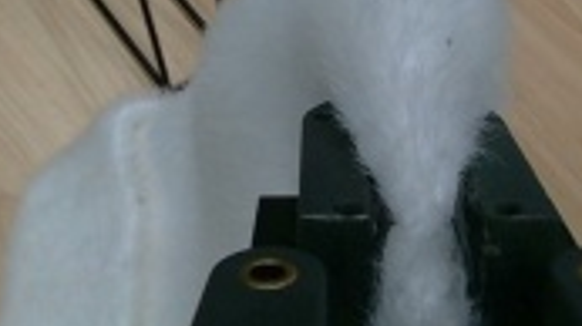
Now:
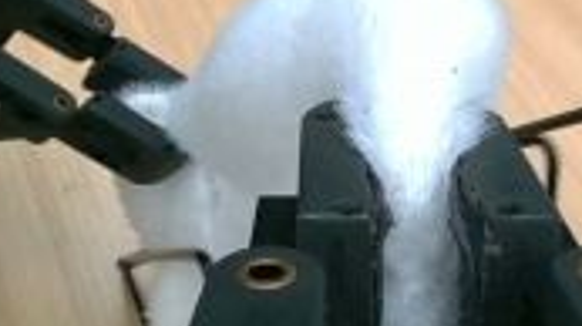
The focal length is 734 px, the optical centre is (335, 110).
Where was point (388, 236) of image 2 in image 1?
moved
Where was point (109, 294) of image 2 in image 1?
out of view
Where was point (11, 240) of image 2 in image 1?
out of view
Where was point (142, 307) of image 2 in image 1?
out of view
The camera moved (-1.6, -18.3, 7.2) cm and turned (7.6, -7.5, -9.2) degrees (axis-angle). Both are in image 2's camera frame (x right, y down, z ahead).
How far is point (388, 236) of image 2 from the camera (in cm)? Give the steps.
Match in image 1: it moved, so can't triangulate
Depth ≈ 9.0 cm
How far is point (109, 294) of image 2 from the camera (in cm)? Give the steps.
Match in image 1: out of view, so can't triangulate
Depth ≈ 33.2 cm
